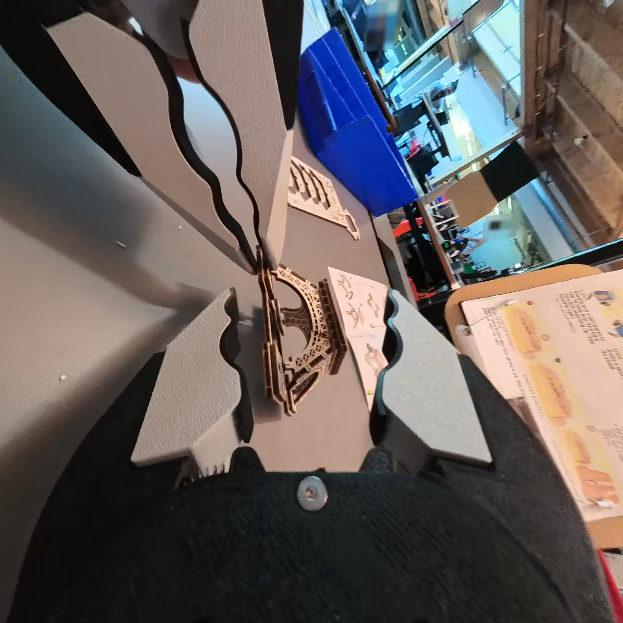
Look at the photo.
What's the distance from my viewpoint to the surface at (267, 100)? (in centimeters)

9.4 cm.

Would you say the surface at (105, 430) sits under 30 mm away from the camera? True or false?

false

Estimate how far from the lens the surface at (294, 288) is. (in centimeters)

Maybe 15.1 cm.

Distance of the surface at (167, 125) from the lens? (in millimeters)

93 mm.

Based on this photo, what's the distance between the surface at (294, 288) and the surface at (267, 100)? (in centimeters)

Just about 8.5 cm.

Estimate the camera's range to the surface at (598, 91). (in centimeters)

Its depth is about 426.0 cm.

